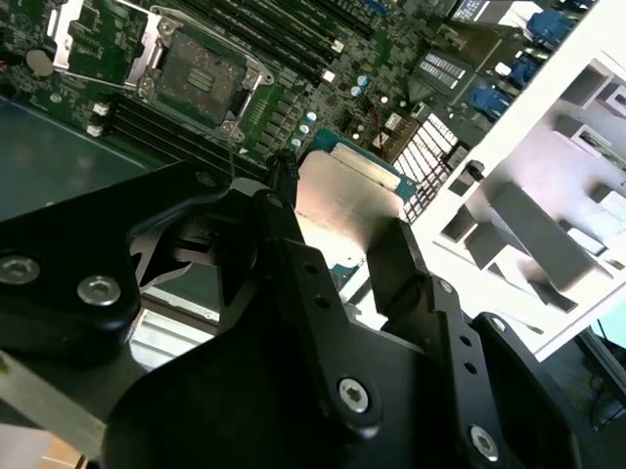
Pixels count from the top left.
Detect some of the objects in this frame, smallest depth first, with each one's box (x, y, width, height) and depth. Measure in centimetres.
- black RAM slot: [246, 1, 91, 61], 29.8 cm
- black RAM slot: [184, 0, 140, 84], 30.0 cm
- green motherboard: [0, 0, 450, 176], 31.2 cm
- black RAM slot: [109, 97, 157, 85], 32.8 cm

